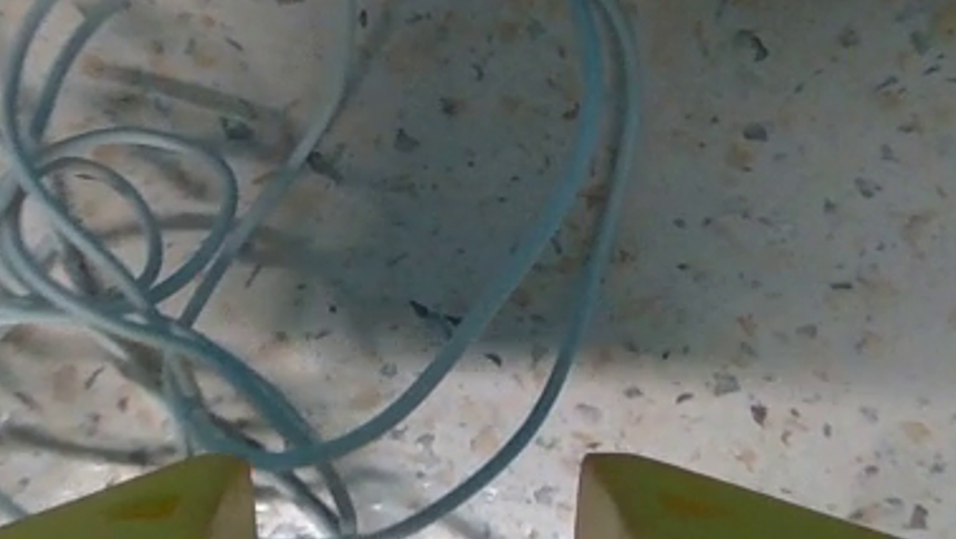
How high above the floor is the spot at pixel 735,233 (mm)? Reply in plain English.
Its height is 0 mm.
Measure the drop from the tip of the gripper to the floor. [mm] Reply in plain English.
I'd estimate 33 mm.
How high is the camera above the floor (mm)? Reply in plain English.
It's 122 mm up.
